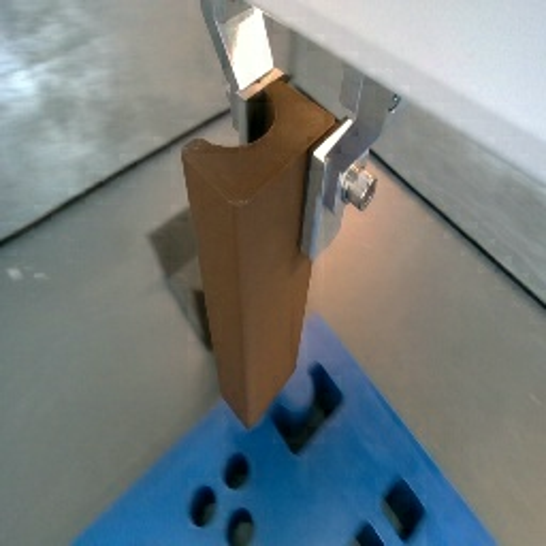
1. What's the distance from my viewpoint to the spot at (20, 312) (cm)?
33.8 centimetres
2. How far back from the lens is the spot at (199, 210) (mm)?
125 millimetres
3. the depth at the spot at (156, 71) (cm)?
43.8 centimetres
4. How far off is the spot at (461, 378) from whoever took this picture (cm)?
30.4 centimetres
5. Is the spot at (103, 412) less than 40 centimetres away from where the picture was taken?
Yes
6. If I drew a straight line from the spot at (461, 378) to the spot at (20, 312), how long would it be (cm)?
43.4 centimetres
